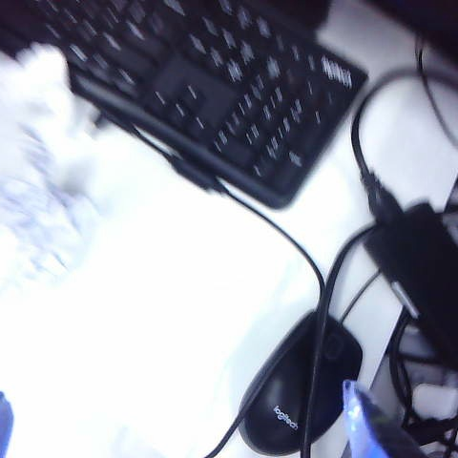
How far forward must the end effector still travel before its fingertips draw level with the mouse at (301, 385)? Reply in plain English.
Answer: Along where the gripper points, the separation between its tips and the mouse at (301, 385) is 13.7 centimetres.
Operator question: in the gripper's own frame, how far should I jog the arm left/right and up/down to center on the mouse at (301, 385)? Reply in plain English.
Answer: In the gripper's frame, pointing the fingers straight at the mouse at (301, 385) calls for a shift of 6.2 centimetres to the right and 16.7 centimetres down.
